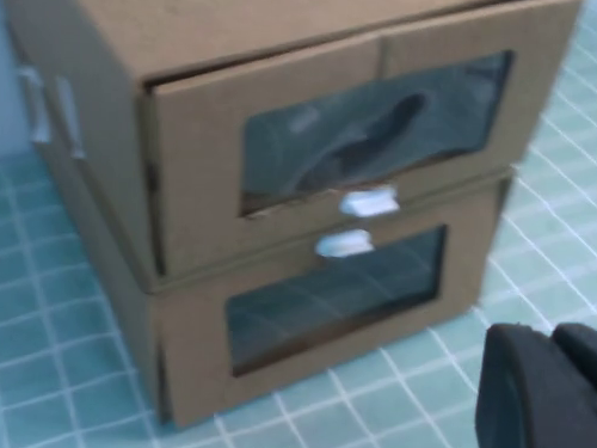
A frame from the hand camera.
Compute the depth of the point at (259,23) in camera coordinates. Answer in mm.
Approximately 365 mm.
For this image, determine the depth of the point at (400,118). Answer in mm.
Approximately 431 mm.
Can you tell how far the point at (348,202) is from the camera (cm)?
Approximately 44.8 cm.
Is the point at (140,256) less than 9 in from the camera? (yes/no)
No.
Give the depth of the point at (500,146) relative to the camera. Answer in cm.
Approximately 49.2 cm.
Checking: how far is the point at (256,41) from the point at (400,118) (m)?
Approximately 0.116 m.
